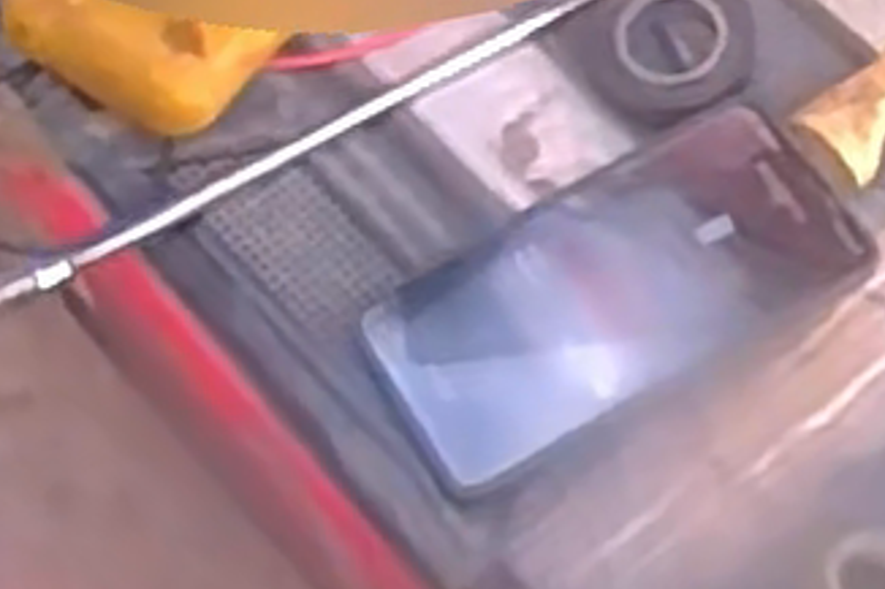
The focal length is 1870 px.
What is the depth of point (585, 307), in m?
0.61
